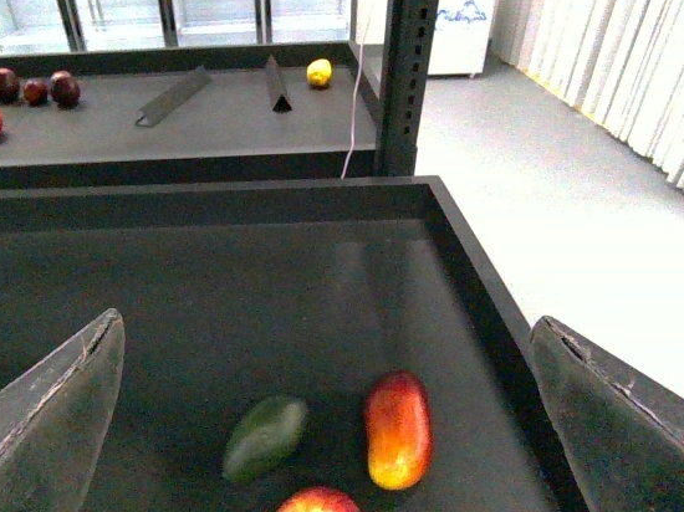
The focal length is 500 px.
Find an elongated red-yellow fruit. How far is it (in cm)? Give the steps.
Location: (398, 406)
Endpoints: (367, 432), (430, 427)
Apparent size = sqrt((430 - 367)^2 + (432 - 427)^2) = 63 px
Actual size ≈ 6.0 cm
Depth = focal length * actual size / apparent size = 500 * 6.0 / 63 = 47.6 cm
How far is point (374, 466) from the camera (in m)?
0.453
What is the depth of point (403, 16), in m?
0.693
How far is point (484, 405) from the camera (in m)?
0.534
